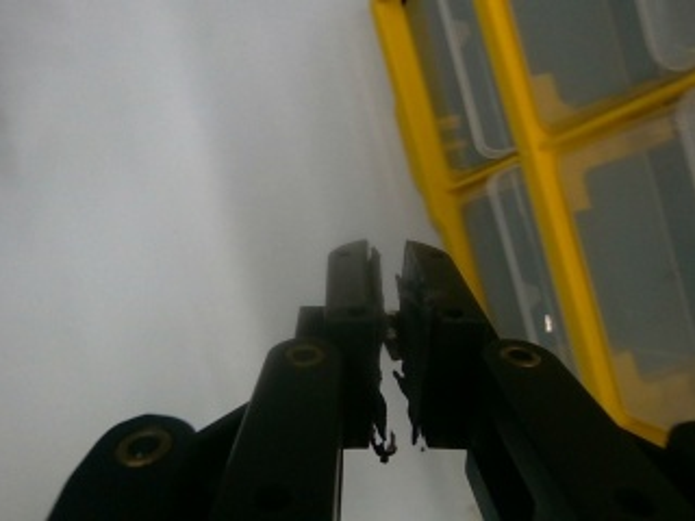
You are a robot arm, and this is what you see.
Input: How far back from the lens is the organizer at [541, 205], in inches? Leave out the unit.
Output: 7.9
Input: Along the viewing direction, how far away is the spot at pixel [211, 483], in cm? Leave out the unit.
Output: 6.3
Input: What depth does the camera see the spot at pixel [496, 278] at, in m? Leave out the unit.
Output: 0.272
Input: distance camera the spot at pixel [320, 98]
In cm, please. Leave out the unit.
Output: 30.2
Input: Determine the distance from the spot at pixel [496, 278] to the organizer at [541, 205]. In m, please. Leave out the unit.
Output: 0.079
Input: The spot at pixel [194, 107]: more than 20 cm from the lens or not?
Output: Yes
